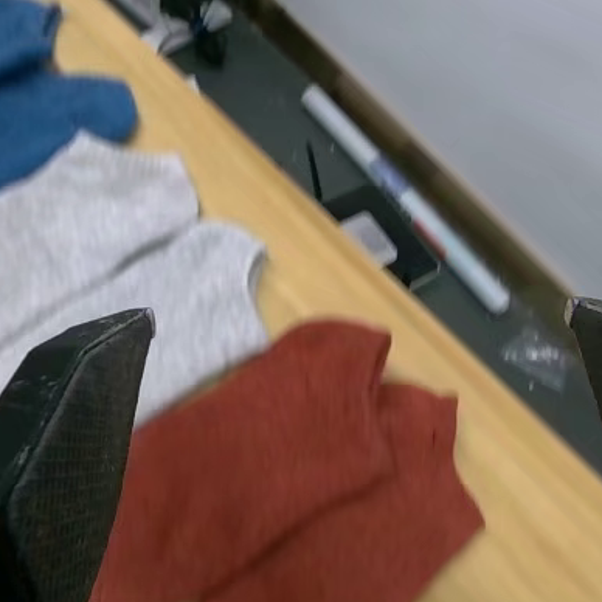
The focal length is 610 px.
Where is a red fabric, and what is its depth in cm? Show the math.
Location: (303, 450)
Edge pixels: (194, 400), (281, 534)
Size in the image = sqrt((281 - 194)**2 + (534 - 400)**2) = 160 px
True size ~ 7.8 cm
Distance = focal length * true size / size in the image = 610 * 7.8 / 160 = 29.7 cm
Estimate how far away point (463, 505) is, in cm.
31.5
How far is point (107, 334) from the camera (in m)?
0.086
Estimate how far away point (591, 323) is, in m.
0.098
